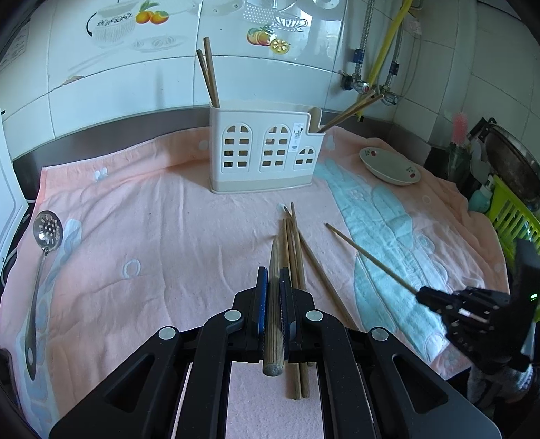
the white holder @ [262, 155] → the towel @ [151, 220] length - 195 millimetres
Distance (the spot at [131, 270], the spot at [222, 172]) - 198 millimetres
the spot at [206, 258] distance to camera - 246 millimetres
